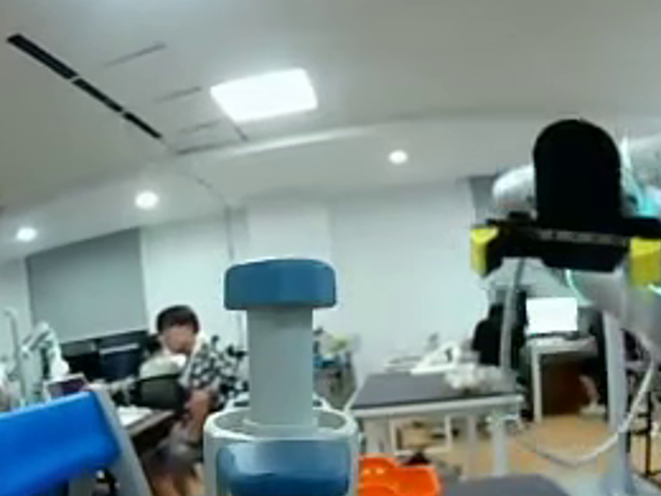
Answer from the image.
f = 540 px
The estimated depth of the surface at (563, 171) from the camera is 37 centimeters.
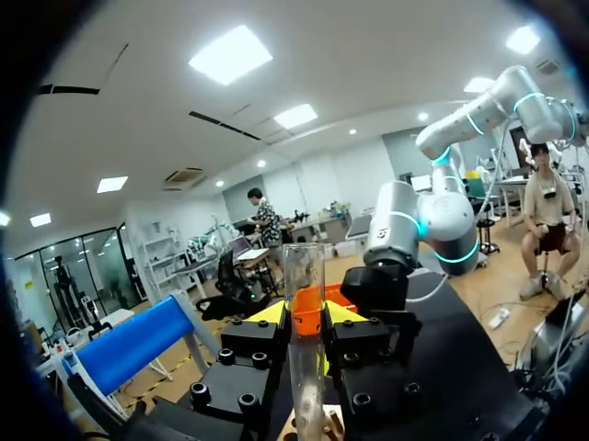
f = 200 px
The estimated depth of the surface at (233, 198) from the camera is 608 centimeters.
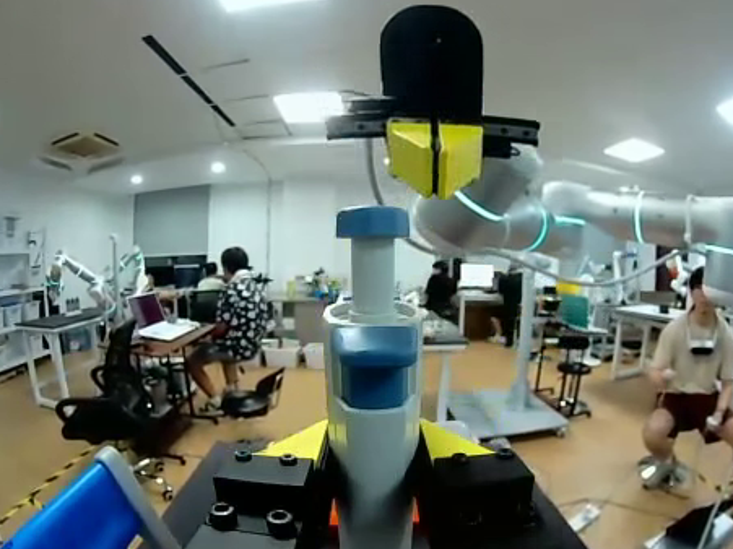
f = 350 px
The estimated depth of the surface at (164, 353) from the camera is 158 centimeters.
